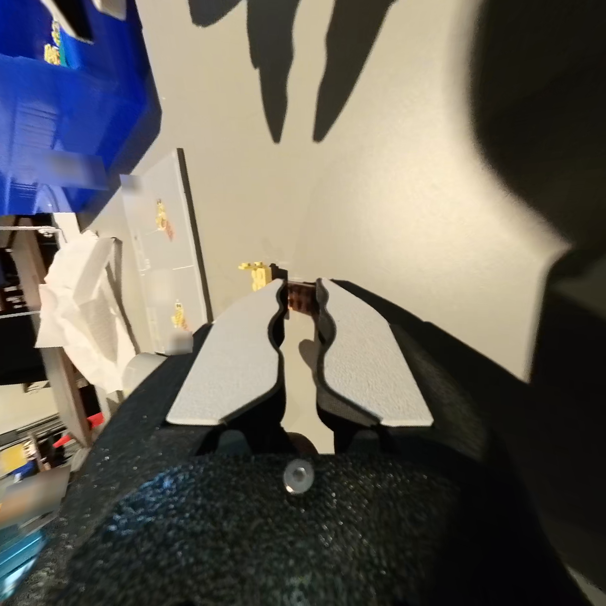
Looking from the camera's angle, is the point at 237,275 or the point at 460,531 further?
the point at 237,275

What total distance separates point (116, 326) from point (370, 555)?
0.40 meters

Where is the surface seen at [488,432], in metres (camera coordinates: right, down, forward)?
(0.044, 0.031, 0.060)

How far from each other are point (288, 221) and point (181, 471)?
0.434ft

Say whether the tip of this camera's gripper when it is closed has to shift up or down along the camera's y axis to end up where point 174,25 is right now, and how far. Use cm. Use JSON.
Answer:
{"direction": "up", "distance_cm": 18.4}

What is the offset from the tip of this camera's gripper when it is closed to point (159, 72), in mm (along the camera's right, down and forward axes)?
(-112, -170, 56)

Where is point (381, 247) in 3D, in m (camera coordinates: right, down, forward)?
(0.038, -0.027, 0.122)

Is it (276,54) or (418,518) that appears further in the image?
(276,54)

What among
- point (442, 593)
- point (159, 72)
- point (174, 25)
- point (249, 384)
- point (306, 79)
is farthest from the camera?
point (159, 72)

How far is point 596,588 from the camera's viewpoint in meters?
0.10

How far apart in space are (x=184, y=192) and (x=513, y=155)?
207 mm

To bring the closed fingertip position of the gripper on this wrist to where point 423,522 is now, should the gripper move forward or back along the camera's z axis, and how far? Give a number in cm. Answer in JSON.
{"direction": "back", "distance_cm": 10.0}

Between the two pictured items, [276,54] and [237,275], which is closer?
[276,54]

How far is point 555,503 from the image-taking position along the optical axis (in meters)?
0.10

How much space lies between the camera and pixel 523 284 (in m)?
0.09

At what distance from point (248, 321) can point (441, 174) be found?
96 millimetres

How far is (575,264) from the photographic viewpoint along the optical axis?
0.09 meters

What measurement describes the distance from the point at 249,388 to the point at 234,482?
2.5 centimetres

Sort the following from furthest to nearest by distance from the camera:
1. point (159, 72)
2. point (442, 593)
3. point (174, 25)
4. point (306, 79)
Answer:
point (159, 72) > point (174, 25) > point (306, 79) > point (442, 593)

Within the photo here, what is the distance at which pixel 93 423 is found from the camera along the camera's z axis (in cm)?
245.5

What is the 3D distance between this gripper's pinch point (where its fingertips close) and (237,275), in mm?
68

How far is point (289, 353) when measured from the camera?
0.568ft

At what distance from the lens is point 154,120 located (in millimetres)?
217

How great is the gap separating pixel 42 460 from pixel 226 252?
583.6 centimetres

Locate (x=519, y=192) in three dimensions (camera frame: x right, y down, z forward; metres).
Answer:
(0.076, -0.039, 0.090)

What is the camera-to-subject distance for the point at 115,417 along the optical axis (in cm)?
6.3

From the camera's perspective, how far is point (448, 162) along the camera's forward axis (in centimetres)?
10.0
